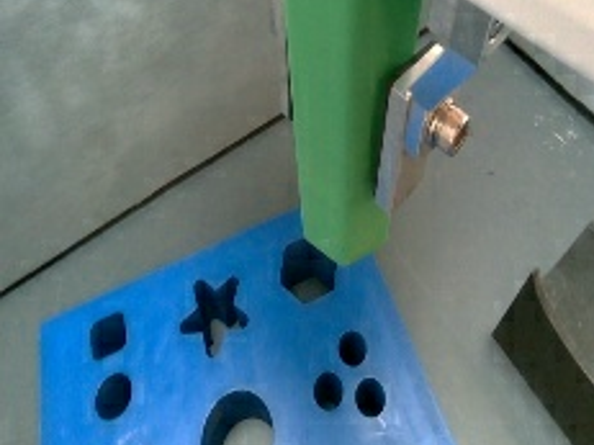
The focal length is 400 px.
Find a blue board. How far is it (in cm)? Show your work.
Position in the image: (132, 387)
Opposite edges: (42, 380), (423, 380)
Size in the image = 423 − 42 = 381 px
Actual size ≈ 24.3 cm
Depth = focal length × actual size / size in the image = 400 × 24.3 / 381 = 25.5 cm
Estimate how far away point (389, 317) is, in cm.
27.4
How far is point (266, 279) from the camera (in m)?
0.287
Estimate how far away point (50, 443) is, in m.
0.238
